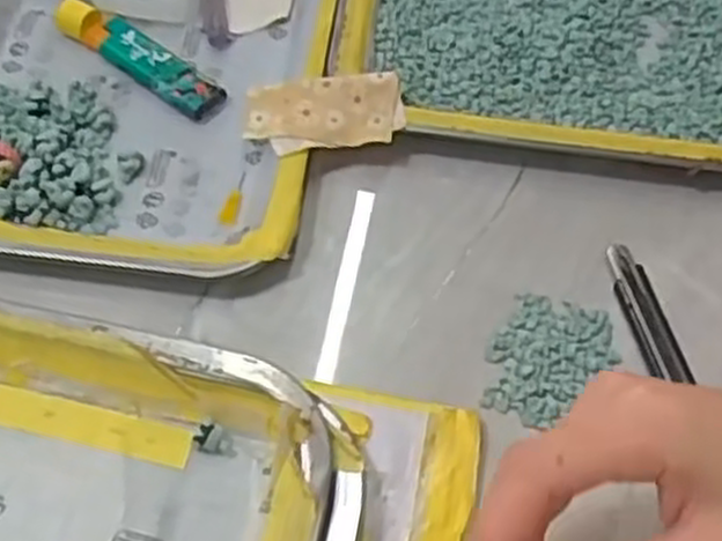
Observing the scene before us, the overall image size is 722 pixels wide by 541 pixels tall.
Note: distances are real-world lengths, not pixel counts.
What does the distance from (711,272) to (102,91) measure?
309 millimetres

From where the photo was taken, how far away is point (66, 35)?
0.487 m

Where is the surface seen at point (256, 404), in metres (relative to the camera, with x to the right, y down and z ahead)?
(-0.039, 0.050, 0.355)

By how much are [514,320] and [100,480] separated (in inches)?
7.12

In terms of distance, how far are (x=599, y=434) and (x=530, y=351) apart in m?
0.140

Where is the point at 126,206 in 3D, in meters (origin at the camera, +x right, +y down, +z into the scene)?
(-0.108, -0.030, 0.430)

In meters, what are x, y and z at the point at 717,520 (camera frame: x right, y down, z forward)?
(0.097, 0.068, 0.260)

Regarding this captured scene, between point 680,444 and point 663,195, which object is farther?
point 663,195

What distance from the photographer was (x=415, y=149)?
460 millimetres

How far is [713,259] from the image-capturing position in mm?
433

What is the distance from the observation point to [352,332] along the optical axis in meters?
0.403

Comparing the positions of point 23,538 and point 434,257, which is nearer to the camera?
point 23,538

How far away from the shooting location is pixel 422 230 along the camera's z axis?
1.428ft

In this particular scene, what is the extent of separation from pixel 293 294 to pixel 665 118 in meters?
0.212

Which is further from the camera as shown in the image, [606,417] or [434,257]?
[434,257]

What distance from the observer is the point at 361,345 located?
402 millimetres

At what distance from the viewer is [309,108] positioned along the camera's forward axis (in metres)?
0.443

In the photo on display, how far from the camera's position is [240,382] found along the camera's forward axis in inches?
14.07

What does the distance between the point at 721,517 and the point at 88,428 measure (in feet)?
0.735

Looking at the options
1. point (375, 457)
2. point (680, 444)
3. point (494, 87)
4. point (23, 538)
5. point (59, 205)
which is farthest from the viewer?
point (494, 87)

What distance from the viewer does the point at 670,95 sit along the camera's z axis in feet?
1.588

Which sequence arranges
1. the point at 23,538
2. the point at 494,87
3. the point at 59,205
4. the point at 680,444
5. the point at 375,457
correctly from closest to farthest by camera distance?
the point at 680,444
the point at 23,538
the point at 375,457
the point at 59,205
the point at 494,87

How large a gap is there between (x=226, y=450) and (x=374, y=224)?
13.3cm
